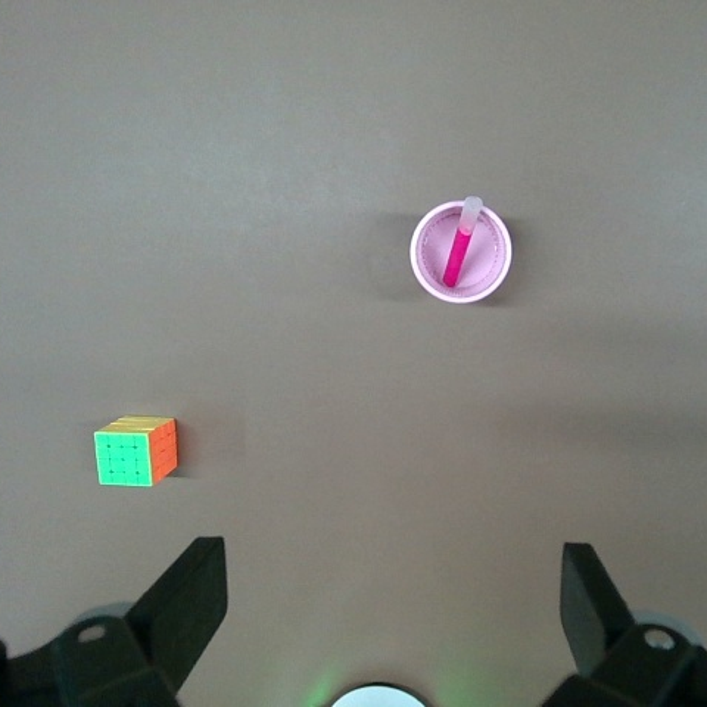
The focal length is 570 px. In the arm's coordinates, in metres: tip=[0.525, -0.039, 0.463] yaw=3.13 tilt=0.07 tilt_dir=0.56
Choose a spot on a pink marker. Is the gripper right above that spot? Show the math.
Pink marker: at (473, 205)
Spot straight below the gripper: (446, 362)
Error right in the picture ≈ 0.029 m
Error up in the picture ≈ 0.152 m
Picture right, in the arm's axes = (cos(yaw), sin(yaw)) = (cos(3.13), sin(3.13)) = (-1.000, 0.012)
Picture up, in the arm's axes = (-sin(yaw), cos(yaw)) = (-0.012, -1.000)
Move = error right × picture right + error up × picture up = 0.029 × (-1.000, 0.012) + 0.152 × (-0.012, -1.000) = (-0.031, -0.152) m
Target = tip + move = (0.525, -0.039) + (-0.031, -0.152) = (0.494, -0.191) m
Distance to move = √((-0.031)² + (-0.152)²) = 0.155 m
Lined up (within 0.02 m)? 0.155 ≥ 0.02, so no
